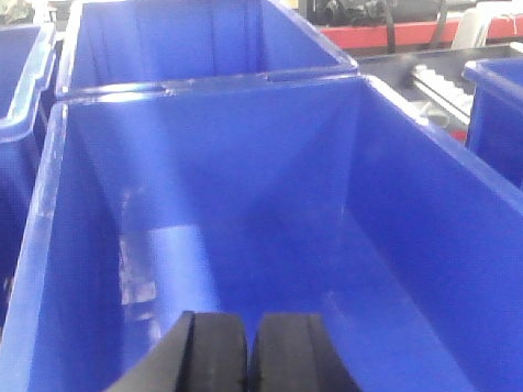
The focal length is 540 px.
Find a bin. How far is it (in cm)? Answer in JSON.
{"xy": [187, 41], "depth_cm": 102.2}
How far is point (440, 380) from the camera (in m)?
0.458
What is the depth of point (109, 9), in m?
0.973
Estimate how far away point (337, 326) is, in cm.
51.6
